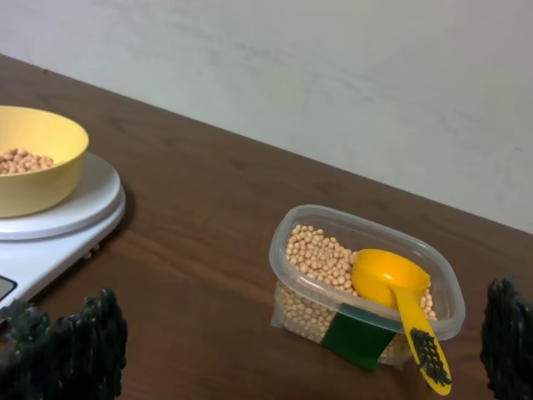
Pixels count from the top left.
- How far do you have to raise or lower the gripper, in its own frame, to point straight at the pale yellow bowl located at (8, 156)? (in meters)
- It's 0.03m down.
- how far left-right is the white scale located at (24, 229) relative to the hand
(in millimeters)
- 205mm left or so.
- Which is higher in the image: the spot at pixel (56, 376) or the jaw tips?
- In the image, the jaw tips appear higher than the spot at pixel (56, 376).
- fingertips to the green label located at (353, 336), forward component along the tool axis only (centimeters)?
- Close to 14cm.
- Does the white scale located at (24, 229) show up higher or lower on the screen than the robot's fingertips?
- The white scale located at (24, 229) is higher in the photo.
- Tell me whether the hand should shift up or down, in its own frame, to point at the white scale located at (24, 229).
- Go down.
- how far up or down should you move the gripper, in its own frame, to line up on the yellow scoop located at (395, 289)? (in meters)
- It's 0.11m down in the gripper's frame.
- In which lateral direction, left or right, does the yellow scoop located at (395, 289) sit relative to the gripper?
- Right!
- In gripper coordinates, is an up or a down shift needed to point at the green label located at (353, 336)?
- The gripper should go down.
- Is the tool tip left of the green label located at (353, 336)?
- yes
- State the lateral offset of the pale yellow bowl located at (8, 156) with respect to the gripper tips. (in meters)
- 0.26m left, approximately.
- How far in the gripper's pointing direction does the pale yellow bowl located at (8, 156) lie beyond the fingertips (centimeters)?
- About 24cm.
